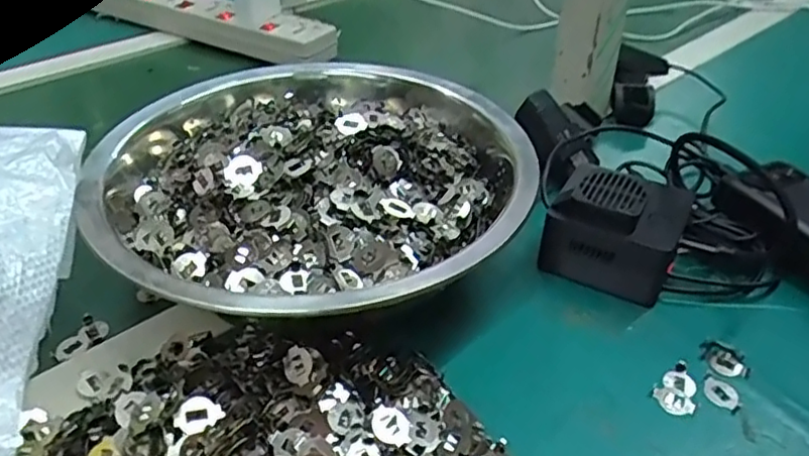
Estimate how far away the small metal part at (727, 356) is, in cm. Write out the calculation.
Endpoints: (699, 346), (750, 371)
True span ≈ 3.1 cm
Apparent span = √((750 - 699)² + (371 - 346)²) = 57 px
Focal length ≈ 640 px
Depth = focal length × true span / apparent span = 640 × 3.1 / 57 = 34.8 cm
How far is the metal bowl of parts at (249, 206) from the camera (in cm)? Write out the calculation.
Endpoints: (76, 186), (539, 183)
True span ≈ 28.8 cm
Apparent span = √((539 - 76)² + (186 - 183)²) = 463 px
Depth = focal length × true span / apparent span = 640 × 28.8 / 463 = 39.8 cm
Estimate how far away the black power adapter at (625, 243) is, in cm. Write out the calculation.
Endpoints: (550, 207), (676, 252)
True span ≈ 8.4 cm
Apparent span = √((676 - 550)² + (252 - 207)²) = 134 px
Depth = focal length × true span / apparent span = 640 × 8.4 / 134 = 40.1 cm
